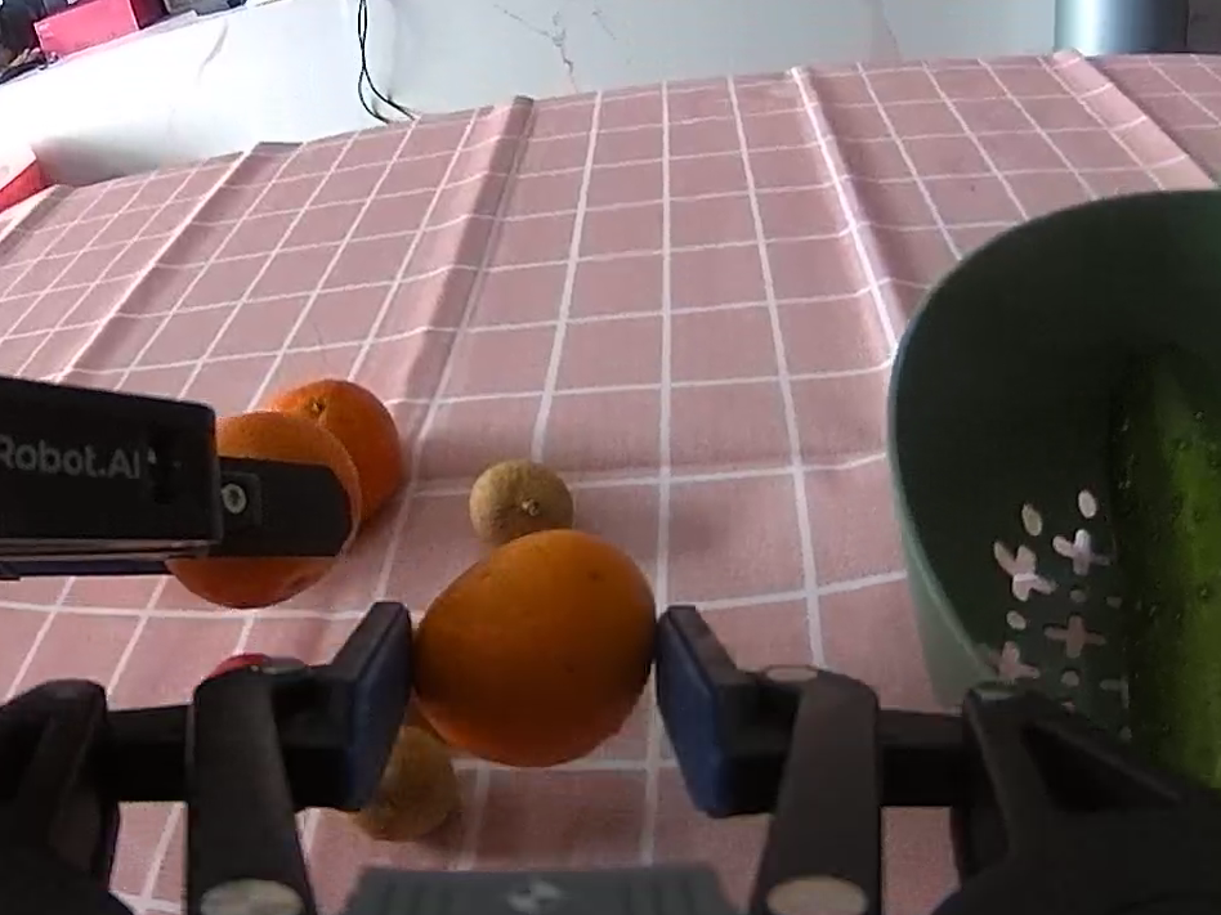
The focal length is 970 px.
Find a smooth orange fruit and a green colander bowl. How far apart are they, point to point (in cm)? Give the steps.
Smooth orange fruit: pixel (533, 645), depth ≈ 11.9 cm
Green colander bowl: pixel (962, 355), depth ≈ 19.2 cm
Offset in the image plane ≈ 9.9 cm
Depth offset = 19.2 - 11.9 = 7.3 cm
Total distance = sqrt(offset in the image plane^2 + depth offset^2) = sqrt(9.9^2 + 7.3^2) = 12.3 cm
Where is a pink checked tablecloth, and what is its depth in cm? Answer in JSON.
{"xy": [680, 251], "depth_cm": 38.6}
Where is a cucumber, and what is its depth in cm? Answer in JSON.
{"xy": [1195, 613], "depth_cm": 14.9}
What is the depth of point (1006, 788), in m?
0.070
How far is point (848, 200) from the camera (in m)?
0.389
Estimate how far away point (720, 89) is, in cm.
53.0
